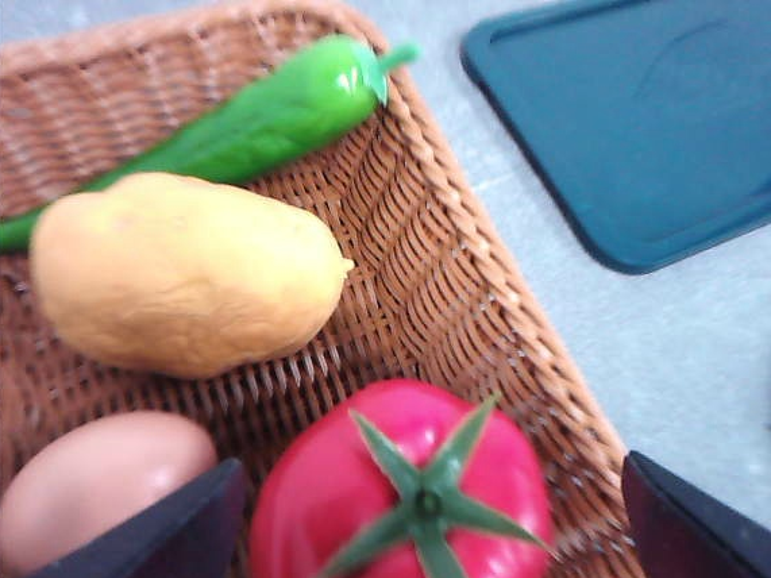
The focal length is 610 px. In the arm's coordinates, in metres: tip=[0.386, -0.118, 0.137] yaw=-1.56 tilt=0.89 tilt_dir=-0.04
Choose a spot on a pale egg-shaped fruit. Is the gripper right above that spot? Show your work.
Pale egg-shaped fruit: at (177, 276)
Going straight down, the gripper lands at: (432, 507)
Gap right in the picture ≈ -0.074 m
Gap up in the picture ≈ 0.068 m
Picture right, in the arm's axes = (cos(yaw), sin(yaw)) = (cos(-1.56), sin(-1.56)) = (0.011, -1.000)
Picture up, in the arm's axes = (-sin(yaw), cos(yaw)) = (1.000, 0.011)
Move = gap right * picture right + gap up * picture up = -0.074 * (0.011, -1.000) + 0.068 * (1.000, 0.011) = (0.067, 0.075) m
Target = tip + move = (0.386, -0.118) + (0.067, 0.075) = (0.453, -0.043) m
Distance to move = sqrt(0.067^2 + 0.075^2) = 0.101 m
Lined up (within 0.02 m)? 0.101 >= 0.02, so no
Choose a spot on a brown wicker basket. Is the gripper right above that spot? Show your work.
Brown wicker basket: at (439, 309)
Going straight down, the gripper lands at: (432, 507)
Gap right in the picture ≈ 0.005 m
Gap up in the picture ≈ 0.080 m
Picture right, in the arm's axes = (cos(yaw), sin(yaw)) = (cos(-1.56), sin(-1.56)) = (0.011, -1.000)
Picture up, in the arm's axes = (-sin(yaw), cos(yaw)) = (1.000, 0.011)
Move = gap right * picture right + gap up * picture up = 0.005 * (0.011, -1.000) + 0.080 * (1.000, 0.011) = (0.080, -0.004) m
Target = tip + move = (0.386, -0.118) + (0.080, -0.004) = (0.466, -0.122) m
Distance to move = sqrt(0.080^2 + (-0.004)^2) = 0.080 m
Lined up (within 0.02 m)? 0.080 >= 0.02, so no
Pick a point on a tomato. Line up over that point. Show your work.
Tomato: at (327, 492)
Going straight down, the gripper lands at: (432, 507)
Gap right in the picture ≈ -0.025 m
Gap up in the picture ≈ 0.004 m
Picture right, in the arm's axes = (cos(yaw), sin(yaw)) = (cos(-1.56), sin(-1.56)) = (0.011, -1.000)
Picture up, in the arm's axes = (-sin(yaw), cos(yaw)) = (1.000, 0.011)
Move = gap right * picture right + gap up * picture up = -0.025 * (0.011, -1.000) + 0.004 * (1.000, 0.011) = (0.004, 0.025) m
Target = tip + move = (0.386, -0.118) + (0.004, 0.025) = (0.390, -0.093) m
Distance to move = sqrt(0.004^2 + 0.025^2) = 0.025 m
Lined up to begin with (within 0.02 m)? 0.025 >= 0.02, so no
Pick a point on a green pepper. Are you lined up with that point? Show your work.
Green pepper: at (295, 111)
Going straight down, the gripper lands at: (432, 507)
Gap right in the picture ≈ -0.048 m
Gap up in the picture ≈ 0.138 m
Picture right, in the arm's axes = (cos(yaw), sin(yaw)) = (cos(-1.56), sin(-1.56)) = (0.011, -1.000)
Picture up, in the arm's axes = (-sin(yaw), cos(yaw)) = (1.000, 0.011)
Move = gap right * picture right + gap up * picture up = -0.048 * (0.011, -1.000) + 0.138 * (1.000, 0.011) = (0.137, 0.050) m
Target = tip + move = (0.386, -0.118) + (0.137, 0.050) = (0.523, -0.068) m
Distance to move = sqrt(0.137^2 + 0.050^2) = 0.146 m
Lined up (within 0.02 m)? 0.146 >= 0.02, so no
